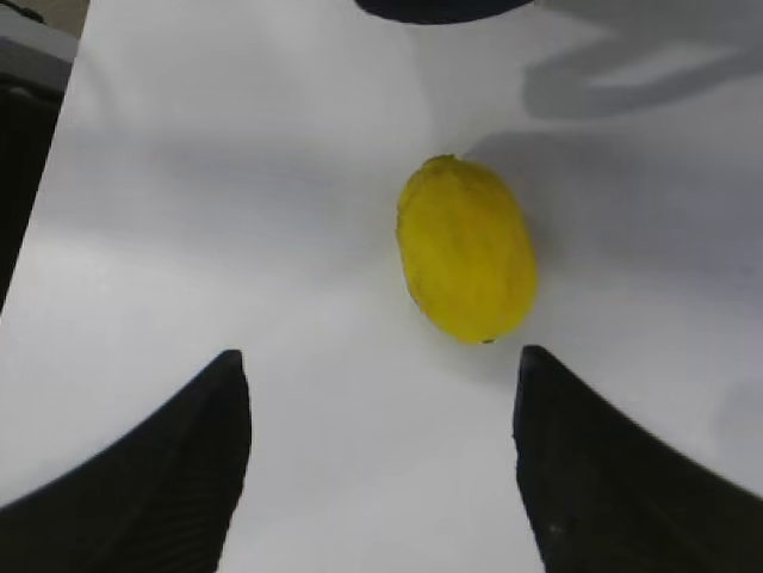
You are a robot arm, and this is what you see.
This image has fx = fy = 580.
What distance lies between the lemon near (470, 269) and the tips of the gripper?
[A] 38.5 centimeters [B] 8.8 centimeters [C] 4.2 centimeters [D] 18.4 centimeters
[B] 8.8 centimeters

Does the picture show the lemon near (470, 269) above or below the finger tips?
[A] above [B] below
[A] above

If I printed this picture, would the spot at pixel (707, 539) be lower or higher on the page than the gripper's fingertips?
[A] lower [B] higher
[A] lower

